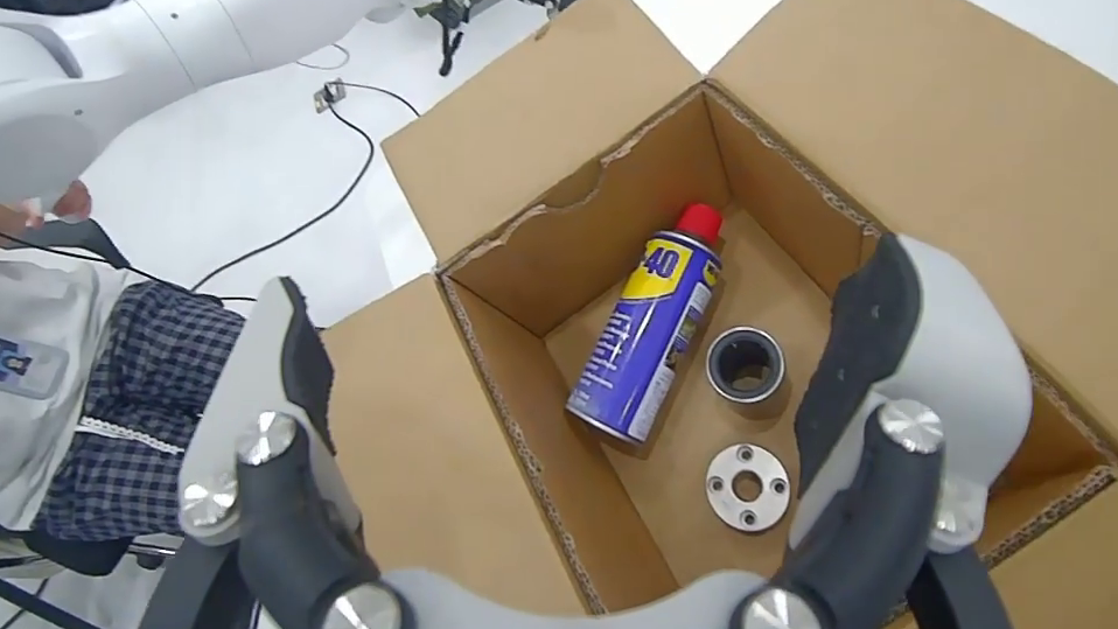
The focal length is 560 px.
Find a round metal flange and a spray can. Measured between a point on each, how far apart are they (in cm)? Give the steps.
Round metal flange: pixel (756, 515), depth ≈ 38.3 cm
Spray can: pixel (627, 378), depth ≈ 40.1 cm
Difference across the image ≈ 12.9 cm
Depth difference = 40.1 − 38.3 = 1.8 cm
Distance = √(difference across the image² + depth difference²) = √(12.9² + 1.8²) = 13.0 cm
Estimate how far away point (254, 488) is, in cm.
7.3
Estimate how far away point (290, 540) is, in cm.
6.6
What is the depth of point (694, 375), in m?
0.45
